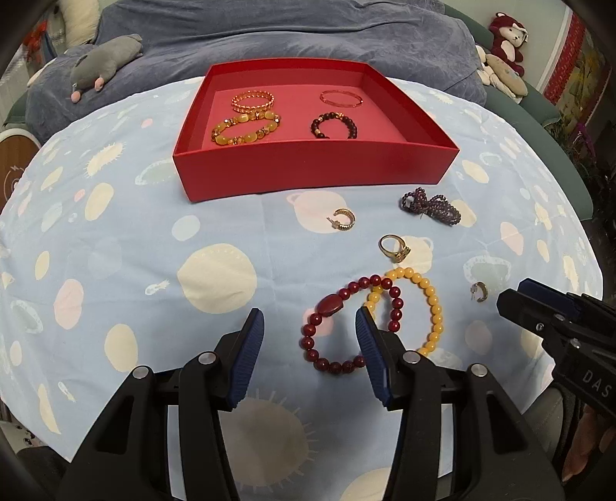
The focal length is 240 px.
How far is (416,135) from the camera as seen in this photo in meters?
0.230

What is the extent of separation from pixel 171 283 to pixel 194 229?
0.044 meters

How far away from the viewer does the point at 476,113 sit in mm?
388

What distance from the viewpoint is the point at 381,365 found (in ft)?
0.248

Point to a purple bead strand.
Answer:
(431,205)

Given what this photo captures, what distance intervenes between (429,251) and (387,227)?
4.1cm

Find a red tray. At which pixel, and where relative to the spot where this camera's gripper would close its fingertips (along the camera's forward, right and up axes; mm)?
(308, 175), offset (47, 0, 92)

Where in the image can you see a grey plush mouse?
(103, 65)

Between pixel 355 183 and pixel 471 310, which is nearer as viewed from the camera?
pixel 471 310

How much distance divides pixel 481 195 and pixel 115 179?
1.362 feet

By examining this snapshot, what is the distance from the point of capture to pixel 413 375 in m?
0.067

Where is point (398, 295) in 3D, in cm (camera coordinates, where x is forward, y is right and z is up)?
(14.3, 5.7, -2.9)

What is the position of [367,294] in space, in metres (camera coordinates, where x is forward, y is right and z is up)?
(0.152, 0.039, -0.029)

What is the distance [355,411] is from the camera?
0.375 feet

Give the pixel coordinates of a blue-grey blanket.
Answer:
[308, 34]

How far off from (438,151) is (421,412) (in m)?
0.198

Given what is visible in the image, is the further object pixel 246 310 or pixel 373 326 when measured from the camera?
pixel 246 310

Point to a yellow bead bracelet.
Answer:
(432, 308)

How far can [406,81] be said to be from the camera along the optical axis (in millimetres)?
400

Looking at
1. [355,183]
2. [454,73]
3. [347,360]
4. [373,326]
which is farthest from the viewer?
[454,73]

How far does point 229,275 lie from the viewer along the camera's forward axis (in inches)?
5.85

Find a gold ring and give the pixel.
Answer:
[393, 248]

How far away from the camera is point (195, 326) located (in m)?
0.130
